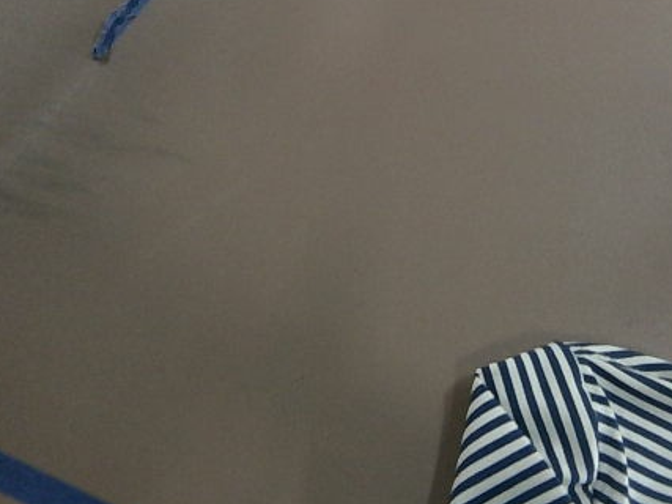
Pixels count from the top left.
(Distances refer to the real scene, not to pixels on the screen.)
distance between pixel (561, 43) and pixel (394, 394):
19.6 cm.
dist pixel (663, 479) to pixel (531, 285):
8.5 cm.
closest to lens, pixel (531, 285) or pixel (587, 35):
Pixel (531, 285).
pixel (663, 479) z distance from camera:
25.9 cm.
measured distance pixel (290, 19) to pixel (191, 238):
11.6 cm.
